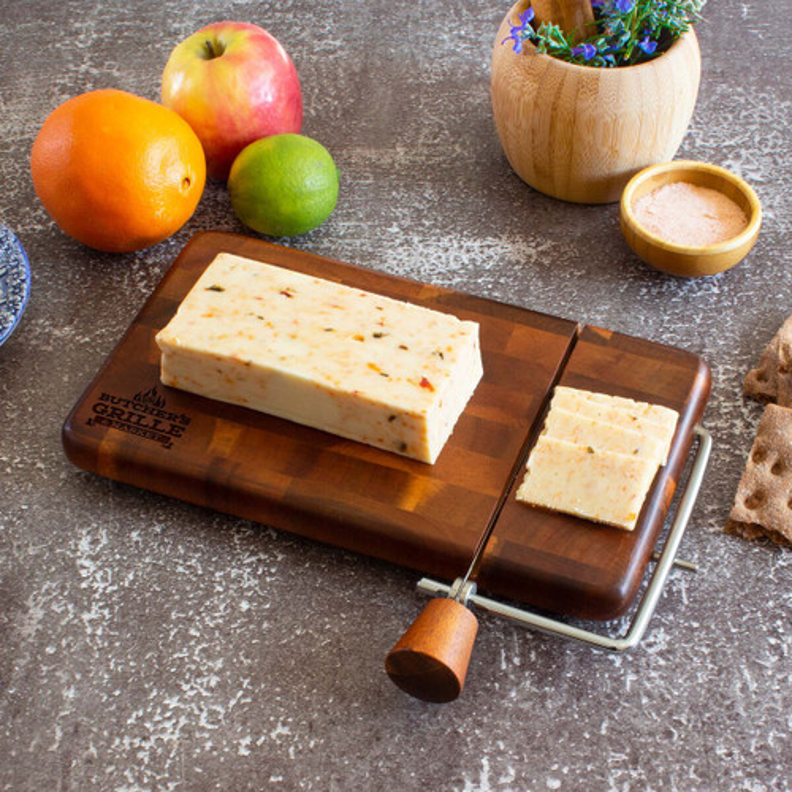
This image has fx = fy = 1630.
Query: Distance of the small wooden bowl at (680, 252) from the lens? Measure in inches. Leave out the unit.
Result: 31.7
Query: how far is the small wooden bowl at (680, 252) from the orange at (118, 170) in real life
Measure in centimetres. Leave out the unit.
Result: 27.8
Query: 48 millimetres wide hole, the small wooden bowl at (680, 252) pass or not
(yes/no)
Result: No
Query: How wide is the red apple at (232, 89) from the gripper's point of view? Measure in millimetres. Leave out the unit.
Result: 65
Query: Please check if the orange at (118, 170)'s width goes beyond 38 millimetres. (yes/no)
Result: Yes
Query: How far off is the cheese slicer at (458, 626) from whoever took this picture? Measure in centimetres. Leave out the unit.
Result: 65.8
